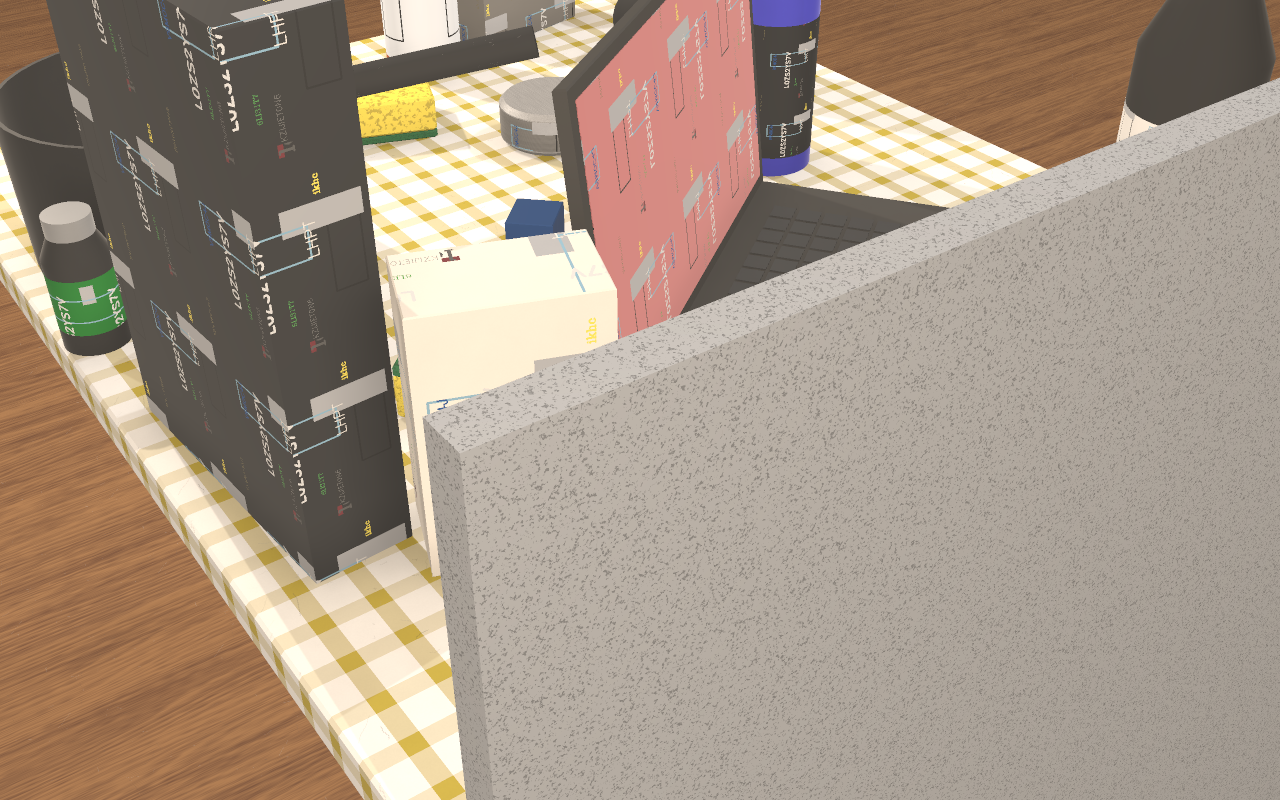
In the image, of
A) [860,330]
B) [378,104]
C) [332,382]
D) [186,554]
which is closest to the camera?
[860,330]

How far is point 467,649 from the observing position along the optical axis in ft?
1.358

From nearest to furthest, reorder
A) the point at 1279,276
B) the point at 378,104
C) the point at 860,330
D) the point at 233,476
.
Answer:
1. the point at 860,330
2. the point at 1279,276
3. the point at 233,476
4. the point at 378,104

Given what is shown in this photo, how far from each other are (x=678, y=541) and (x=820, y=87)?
0.869 meters

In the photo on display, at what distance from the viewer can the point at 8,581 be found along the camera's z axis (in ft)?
5.809

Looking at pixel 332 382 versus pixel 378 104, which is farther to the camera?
pixel 378 104

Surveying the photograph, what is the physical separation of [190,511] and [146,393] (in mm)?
105

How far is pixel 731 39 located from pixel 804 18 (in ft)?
0.349

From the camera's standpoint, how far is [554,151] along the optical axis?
1.115m

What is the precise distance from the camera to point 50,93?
1.000m

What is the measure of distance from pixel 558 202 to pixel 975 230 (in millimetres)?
566

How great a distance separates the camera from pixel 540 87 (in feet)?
3.760

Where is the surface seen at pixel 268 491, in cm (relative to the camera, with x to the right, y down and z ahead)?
(-19.0, 4.7, 71.8)

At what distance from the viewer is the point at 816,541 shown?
0.485m

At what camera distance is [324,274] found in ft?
2.072

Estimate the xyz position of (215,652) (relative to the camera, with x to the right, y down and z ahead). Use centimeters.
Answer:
(-50.6, 30.1, 166.9)

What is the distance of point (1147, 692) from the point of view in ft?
2.457

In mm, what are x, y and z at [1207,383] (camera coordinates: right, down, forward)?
(248, -7, 612)

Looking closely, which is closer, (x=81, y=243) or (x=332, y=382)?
(x=332, y=382)

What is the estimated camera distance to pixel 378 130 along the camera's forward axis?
1.134 m

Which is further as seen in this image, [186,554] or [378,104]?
[186,554]

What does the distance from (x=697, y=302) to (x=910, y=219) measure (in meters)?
0.194
